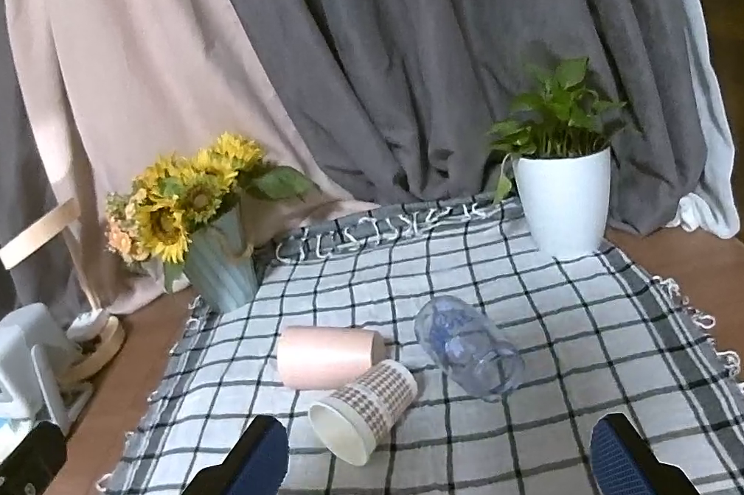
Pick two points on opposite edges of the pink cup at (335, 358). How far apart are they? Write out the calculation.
Physical size ≈ 11.6 cm
Opposite edges: (276, 358), (382, 358)
Apparent size = 382 - 276 = 106 px
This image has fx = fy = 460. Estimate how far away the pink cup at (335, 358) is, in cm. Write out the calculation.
Depth = focal length · physical size / apparent size = 460 · 11.6 / 106 = 50.3 cm
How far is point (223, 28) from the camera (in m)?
0.607
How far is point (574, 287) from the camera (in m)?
0.566
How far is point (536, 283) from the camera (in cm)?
59.2
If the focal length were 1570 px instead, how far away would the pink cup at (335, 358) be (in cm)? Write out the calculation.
Depth = focal length · physical size / apparent size = 1570 · 11.6 / 106 = 171.8 cm
